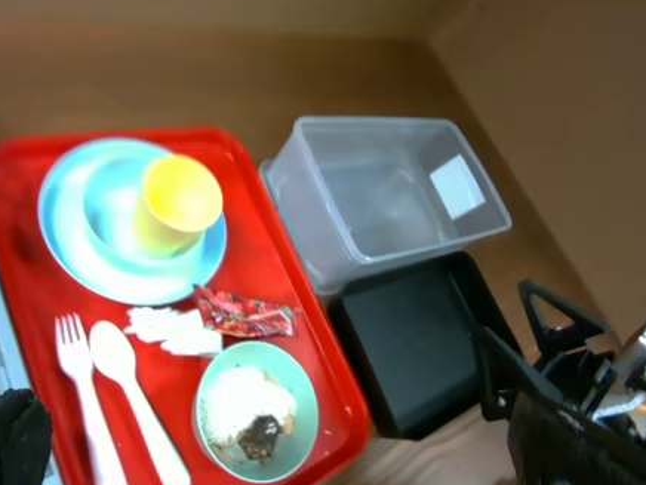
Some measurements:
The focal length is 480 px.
Operator: If this photo were flipped top-to-bottom, on which side of centre would the light blue plate near (92, 180) be: right or left?
Robot: left
Operator: A vertical line starts at the photo's centre and slides sideways. To reach a side edge without ever crossing the light blue plate near (92, 180), which way should it slide, right or left?
Robot: right
